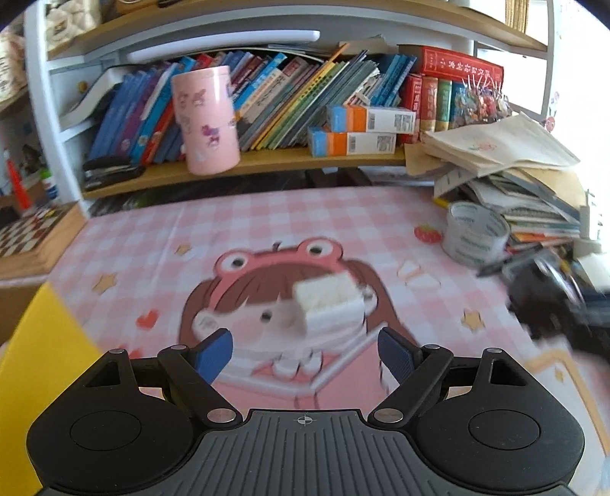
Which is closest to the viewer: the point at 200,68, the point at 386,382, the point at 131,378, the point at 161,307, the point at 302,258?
the point at 131,378

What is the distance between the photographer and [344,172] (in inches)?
23.50

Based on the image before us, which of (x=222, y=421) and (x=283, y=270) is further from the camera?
(x=283, y=270)

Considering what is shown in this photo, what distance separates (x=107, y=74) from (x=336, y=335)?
0.514 m

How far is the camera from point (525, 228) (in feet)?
0.971

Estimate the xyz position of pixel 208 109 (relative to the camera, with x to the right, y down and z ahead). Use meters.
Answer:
(-0.137, -0.213, 0.338)

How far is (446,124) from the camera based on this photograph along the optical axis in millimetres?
512

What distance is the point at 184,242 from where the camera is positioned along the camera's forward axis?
13.22 inches

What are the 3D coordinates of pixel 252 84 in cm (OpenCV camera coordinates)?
(-8.7, -29.1, 39.3)

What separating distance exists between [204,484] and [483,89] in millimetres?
611

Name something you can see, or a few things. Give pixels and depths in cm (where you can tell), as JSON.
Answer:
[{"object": "pink tin", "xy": [203, 120], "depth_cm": 34.5}, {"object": "chessboard box", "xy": [29, 236]}, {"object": "yellow box", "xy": [42, 366]}]

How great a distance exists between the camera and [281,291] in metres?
0.269

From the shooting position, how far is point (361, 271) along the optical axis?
287 millimetres

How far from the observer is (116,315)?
0.243m

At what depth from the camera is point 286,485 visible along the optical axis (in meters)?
0.038

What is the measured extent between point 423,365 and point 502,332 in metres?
0.199

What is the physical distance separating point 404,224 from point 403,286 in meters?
0.115

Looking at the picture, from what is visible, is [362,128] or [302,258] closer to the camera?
[302,258]
